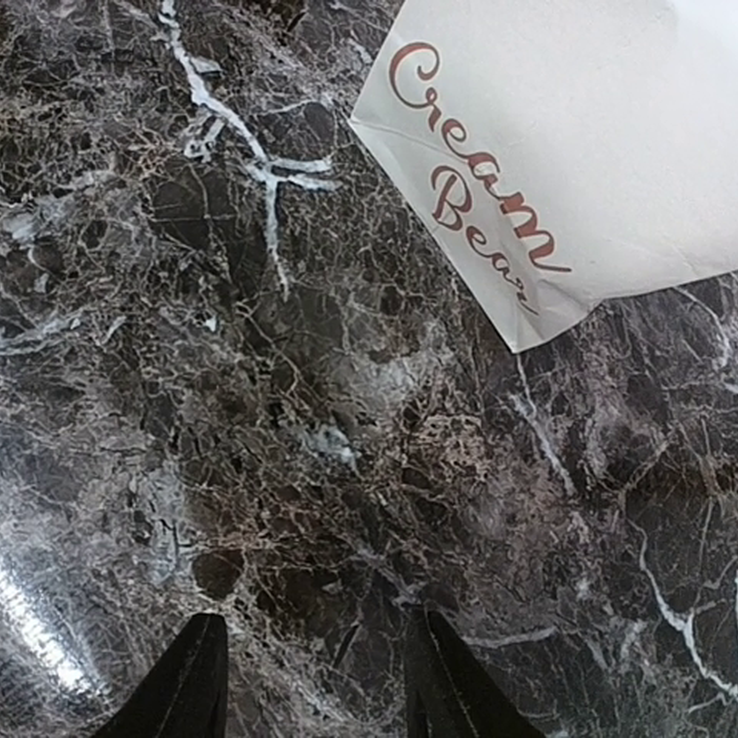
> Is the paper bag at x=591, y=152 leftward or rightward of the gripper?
right
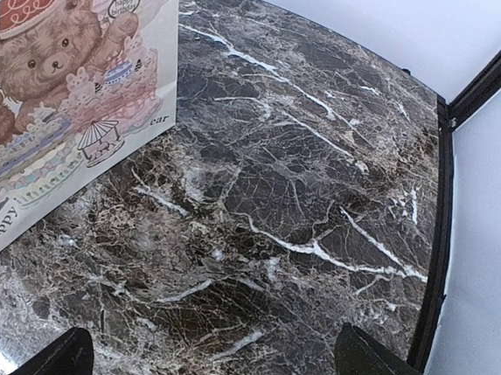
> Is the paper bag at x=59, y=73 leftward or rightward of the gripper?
left
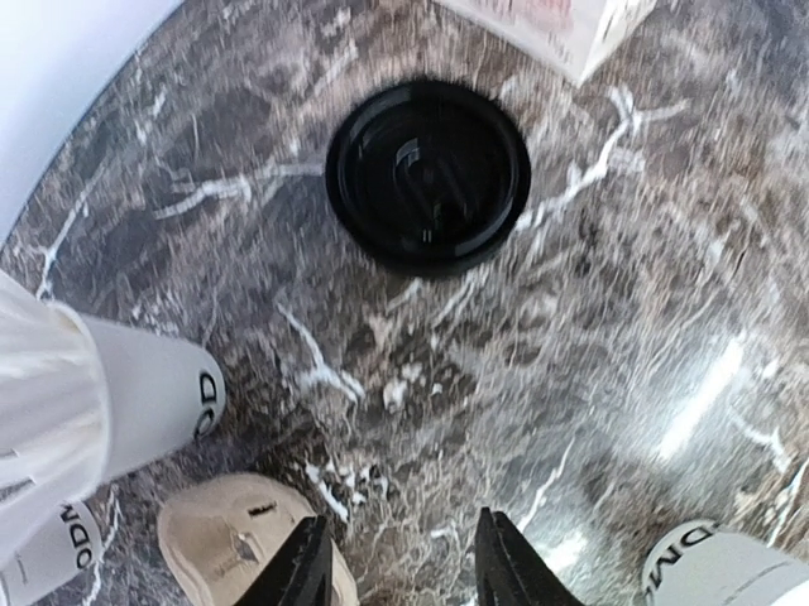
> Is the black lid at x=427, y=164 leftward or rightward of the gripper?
right
